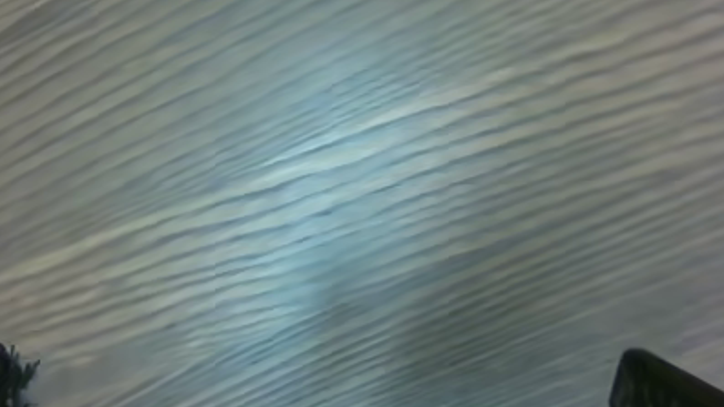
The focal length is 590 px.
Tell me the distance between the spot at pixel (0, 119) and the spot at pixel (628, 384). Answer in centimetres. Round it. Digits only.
30
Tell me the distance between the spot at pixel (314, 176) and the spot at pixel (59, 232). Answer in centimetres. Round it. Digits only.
13
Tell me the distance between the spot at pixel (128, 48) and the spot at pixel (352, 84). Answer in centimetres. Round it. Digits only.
11
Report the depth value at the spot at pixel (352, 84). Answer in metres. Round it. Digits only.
0.28
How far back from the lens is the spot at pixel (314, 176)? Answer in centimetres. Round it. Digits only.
27
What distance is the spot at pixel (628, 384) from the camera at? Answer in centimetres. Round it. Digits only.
10
